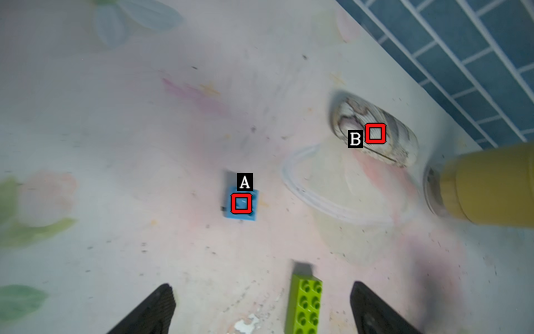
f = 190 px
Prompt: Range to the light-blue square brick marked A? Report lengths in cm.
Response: 20.2 cm.

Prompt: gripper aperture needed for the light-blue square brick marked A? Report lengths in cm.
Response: 3.4 cm.

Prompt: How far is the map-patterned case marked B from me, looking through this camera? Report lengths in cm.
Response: 25.7 cm.

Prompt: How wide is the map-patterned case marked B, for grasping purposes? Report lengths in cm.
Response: 6.5 cm.

